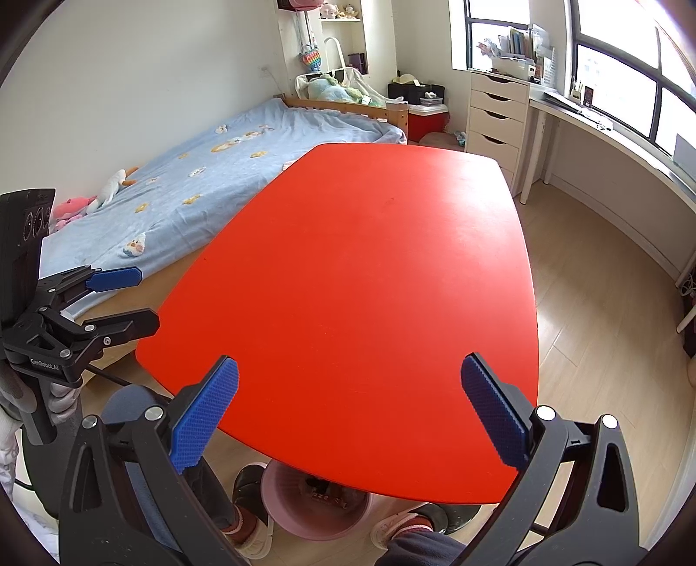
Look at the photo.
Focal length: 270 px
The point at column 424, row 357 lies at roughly 26.4 centimeters from the camera.
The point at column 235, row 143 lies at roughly 113.3 centimeters from the camera.
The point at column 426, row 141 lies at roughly 172.2 centimeters from the camera.
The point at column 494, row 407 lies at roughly 7.8 centimeters from the camera.
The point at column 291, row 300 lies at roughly 33.6 centimeters from the camera.
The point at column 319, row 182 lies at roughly 54.6 centimeters from the camera.
